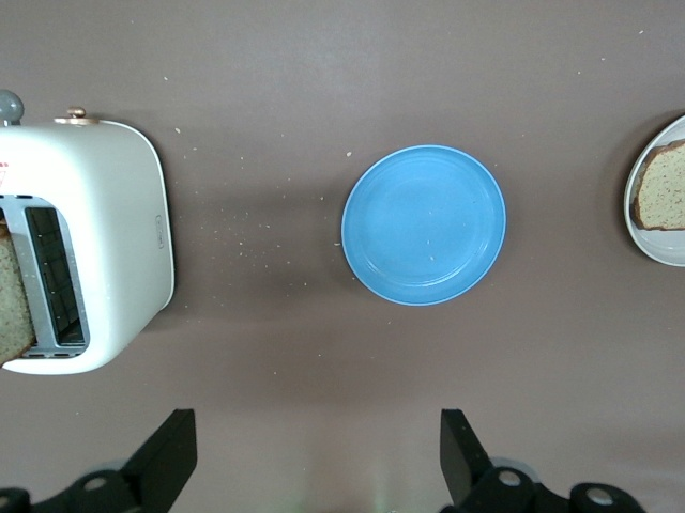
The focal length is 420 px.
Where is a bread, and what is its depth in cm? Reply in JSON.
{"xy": [659, 197], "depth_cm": 50.2}
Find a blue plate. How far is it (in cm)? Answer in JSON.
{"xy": [424, 218], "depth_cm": 51.2}
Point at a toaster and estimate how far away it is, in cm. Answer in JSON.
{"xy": [84, 211], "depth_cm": 33.5}
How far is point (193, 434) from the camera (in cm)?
14.8
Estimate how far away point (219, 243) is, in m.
0.516
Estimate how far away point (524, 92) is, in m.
0.474
